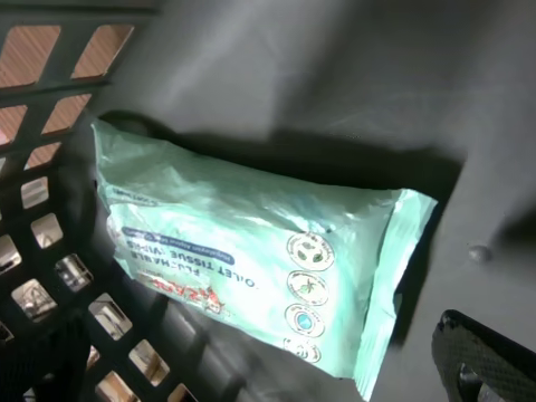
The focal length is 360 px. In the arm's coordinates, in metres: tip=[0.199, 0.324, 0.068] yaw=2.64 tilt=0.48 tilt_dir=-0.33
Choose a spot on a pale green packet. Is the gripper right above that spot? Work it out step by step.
Pale green packet: at (276, 250)
Spot straight below the gripper: (293, 271)
Offset right in the image ≈ -0.006 m
Offset up in the image ≈ 0.006 m
Image right, in the arm's axes = (cos(yaw), sin(yaw)) = (cos(2.64), sin(2.64)) = (-0.877, 0.481)
Image up, in the arm's axes = (-sin(yaw), cos(yaw)) = (-0.481, -0.877)
Move = offset right · image right + offset up · image up = -0.006 · (-0.877, 0.481) + 0.006 · (-0.481, -0.877) = (0.002, -0.008) m
Goal = tip + move = (0.199, 0.324) + (0.002, -0.008) = (0.201, 0.316) m
Length of the move = √(0.002² + (-0.008)²) = 0.008 m
Lined up (within 0.02 m)? 0.008 < 0.02, so yes
